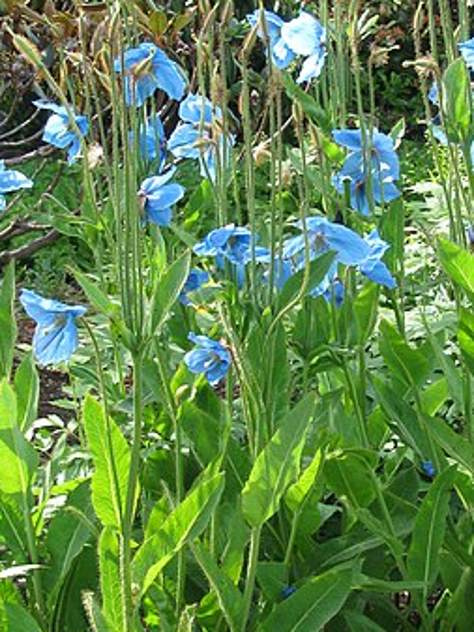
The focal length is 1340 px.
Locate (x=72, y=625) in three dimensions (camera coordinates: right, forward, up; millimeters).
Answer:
(-277, 2259, -520)

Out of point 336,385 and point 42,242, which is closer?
point 336,385

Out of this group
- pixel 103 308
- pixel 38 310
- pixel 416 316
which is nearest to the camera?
pixel 103 308

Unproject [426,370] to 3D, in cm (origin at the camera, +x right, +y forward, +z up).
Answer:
(31, 222, -9)

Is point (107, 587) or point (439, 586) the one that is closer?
point (107, 587)

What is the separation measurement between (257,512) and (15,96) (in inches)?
105

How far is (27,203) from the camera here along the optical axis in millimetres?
6838

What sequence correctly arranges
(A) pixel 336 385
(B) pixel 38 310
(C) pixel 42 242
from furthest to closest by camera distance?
(C) pixel 42 242
(A) pixel 336 385
(B) pixel 38 310

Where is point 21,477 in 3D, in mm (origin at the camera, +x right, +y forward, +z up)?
(-345, 2155, -258)

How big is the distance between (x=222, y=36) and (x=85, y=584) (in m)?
0.94

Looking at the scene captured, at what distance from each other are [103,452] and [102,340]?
3.55 ft

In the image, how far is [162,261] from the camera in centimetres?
219

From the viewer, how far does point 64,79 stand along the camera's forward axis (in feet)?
6.80

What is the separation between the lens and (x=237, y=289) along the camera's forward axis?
7.43 feet

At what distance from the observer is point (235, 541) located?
6.63ft

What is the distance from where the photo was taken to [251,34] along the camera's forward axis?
2030mm

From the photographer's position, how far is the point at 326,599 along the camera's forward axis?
1.98 meters

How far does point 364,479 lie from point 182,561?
33cm

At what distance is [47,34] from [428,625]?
7.96ft

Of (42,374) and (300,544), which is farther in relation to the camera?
(42,374)

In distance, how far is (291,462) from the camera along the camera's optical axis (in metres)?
1.95

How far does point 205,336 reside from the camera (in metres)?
2.35

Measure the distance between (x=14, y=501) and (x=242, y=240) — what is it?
1.86 feet
